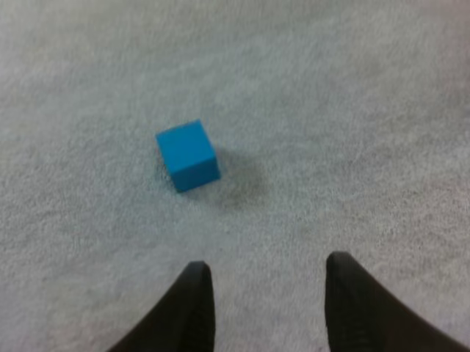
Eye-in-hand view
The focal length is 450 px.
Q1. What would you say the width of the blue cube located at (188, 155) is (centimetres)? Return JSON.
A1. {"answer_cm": 3.8}

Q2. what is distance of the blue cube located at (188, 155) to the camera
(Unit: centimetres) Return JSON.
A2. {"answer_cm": 33.3}

